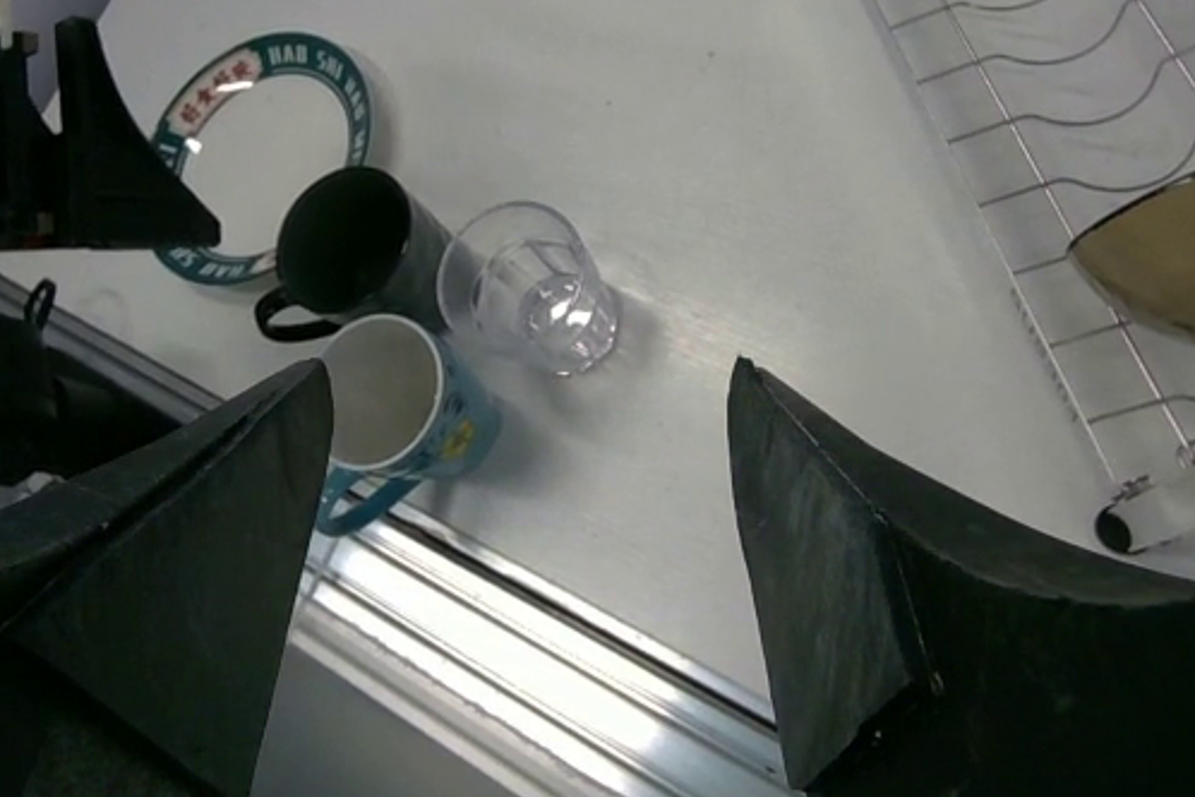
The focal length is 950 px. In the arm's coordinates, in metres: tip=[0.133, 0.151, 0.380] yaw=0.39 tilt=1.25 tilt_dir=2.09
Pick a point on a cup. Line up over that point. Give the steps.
Cup: at (521, 286)
Where the gripper would land: (814, 551)
Offset right in the picture ≈ -0.150 m
Offset up in the picture ≈ 0.148 m
Picture right, in the arm's axes = (cos(yaw), sin(yaw)) = (cos(0.39), sin(0.39)) = (0.925, 0.380)
Picture up, in the arm's axes = (-sin(yaw), cos(yaw)) = (-0.380, 0.925)
Move = offset right × picture right + offset up × picture up = -0.150 × (0.925, 0.380) + 0.148 × (-0.380, 0.925) = (-0.195, 0.080) m
Target = tip + move = (0.133, 0.151) + (-0.195, 0.080) = (-0.062, 0.231) m
Distance to move = √((-0.195)² + 0.080²) = 0.211 m
Lined up to begin with (within 0.02 m)? 0.211 ≥ 0.02, so no
